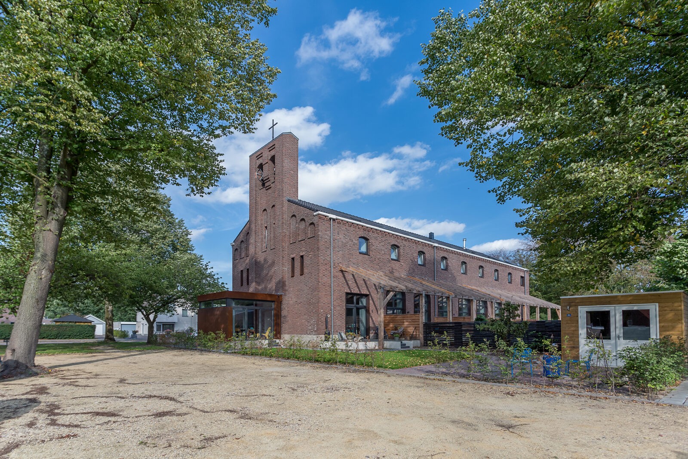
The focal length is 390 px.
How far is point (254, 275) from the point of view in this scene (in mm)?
26359

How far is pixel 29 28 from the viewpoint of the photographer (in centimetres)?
924

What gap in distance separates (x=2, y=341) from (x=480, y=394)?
42.2 metres

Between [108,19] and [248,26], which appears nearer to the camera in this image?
[108,19]

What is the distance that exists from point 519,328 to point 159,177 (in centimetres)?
1583

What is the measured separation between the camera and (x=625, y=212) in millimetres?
9781

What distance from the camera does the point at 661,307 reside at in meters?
10.8

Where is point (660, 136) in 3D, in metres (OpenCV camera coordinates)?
(6.73, -1.98, 8.32)

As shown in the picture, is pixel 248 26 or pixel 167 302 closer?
pixel 248 26

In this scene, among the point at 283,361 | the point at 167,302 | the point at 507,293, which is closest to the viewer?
the point at 283,361

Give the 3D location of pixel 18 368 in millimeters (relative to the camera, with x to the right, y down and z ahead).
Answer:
(-8951, 3822, 10773)

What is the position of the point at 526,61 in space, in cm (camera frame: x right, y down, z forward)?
(529, -488, 1138)

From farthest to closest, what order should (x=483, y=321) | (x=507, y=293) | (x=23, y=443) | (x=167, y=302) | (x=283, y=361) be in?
(x=507, y=293)
(x=167, y=302)
(x=483, y=321)
(x=283, y=361)
(x=23, y=443)

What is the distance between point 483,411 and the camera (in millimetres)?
6535

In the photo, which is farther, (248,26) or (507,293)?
(507,293)

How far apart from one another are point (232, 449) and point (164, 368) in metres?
9.25

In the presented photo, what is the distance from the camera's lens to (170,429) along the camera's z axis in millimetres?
5414

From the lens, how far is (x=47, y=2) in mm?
9109

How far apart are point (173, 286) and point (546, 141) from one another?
22.6m

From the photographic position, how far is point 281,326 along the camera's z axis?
2362 centimetres

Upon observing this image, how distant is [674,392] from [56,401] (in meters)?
12.3

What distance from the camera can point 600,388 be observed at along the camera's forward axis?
27.6 feet

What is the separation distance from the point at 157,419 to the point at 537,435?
17.9 ft
